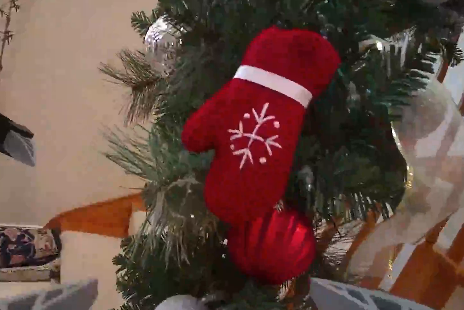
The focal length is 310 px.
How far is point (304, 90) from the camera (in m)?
0.193
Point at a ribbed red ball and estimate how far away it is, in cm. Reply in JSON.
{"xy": [272, 246], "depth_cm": 24.7}
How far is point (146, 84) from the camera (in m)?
0.437
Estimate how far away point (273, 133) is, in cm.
18.5
